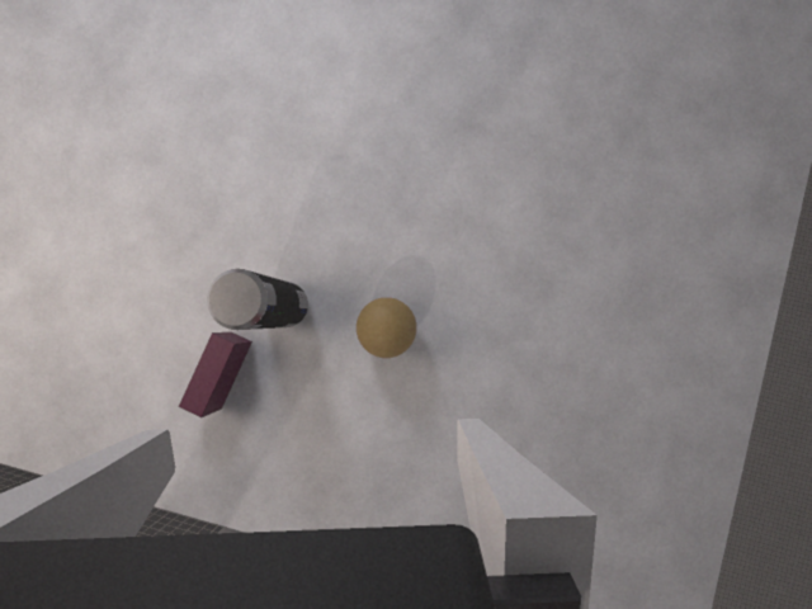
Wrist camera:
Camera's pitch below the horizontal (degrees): 87 degrees
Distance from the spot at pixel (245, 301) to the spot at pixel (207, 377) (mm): 140 millimeters
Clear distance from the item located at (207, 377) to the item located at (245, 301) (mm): 32 millimeters
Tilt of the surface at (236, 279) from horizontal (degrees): 2 degrees
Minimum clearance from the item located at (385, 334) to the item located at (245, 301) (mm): 64 millimeters
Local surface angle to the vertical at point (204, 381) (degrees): 90 degrees
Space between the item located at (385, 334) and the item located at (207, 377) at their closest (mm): 128 millimeters
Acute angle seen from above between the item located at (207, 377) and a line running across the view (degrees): 66 degrees
